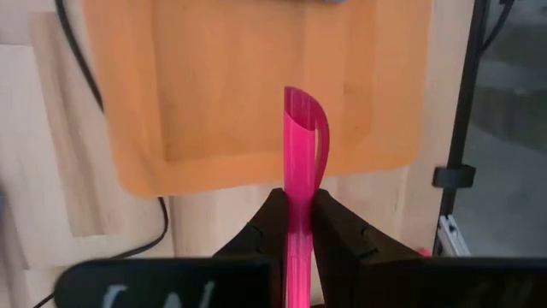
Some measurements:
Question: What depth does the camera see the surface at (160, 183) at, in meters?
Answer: 0.275 meters

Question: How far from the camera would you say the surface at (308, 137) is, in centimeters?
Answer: 9.4 centimeters

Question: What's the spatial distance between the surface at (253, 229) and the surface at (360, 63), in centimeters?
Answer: 26.5 centimeters

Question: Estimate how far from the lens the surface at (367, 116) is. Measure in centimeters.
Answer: 30.7 centimeters

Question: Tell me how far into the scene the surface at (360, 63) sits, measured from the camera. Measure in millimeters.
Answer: 290 millimeters

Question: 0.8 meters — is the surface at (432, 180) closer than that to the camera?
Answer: Yes

